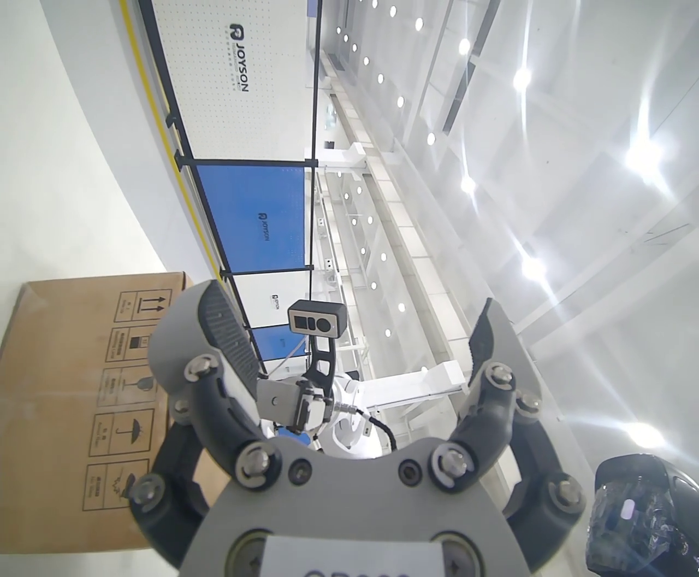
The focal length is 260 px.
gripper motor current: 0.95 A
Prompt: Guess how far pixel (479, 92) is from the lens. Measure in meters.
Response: Somewhere near 4.66 m.

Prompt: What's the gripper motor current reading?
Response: 0.95 A

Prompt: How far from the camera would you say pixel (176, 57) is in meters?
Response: Somewhere near 1.59 m.

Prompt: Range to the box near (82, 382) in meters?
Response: Depth: 0.21 m.

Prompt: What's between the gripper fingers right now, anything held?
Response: Nothing is held; the fingers are open with a clear gap between them.

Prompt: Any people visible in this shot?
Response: No, I can't see anyone in it.

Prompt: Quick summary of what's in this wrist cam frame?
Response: A sideways view past an open grey two-finger gripper shows a brown cardboard box with handling symbols, blue and white JOYSON panels, and a white ceiling with bright lights.

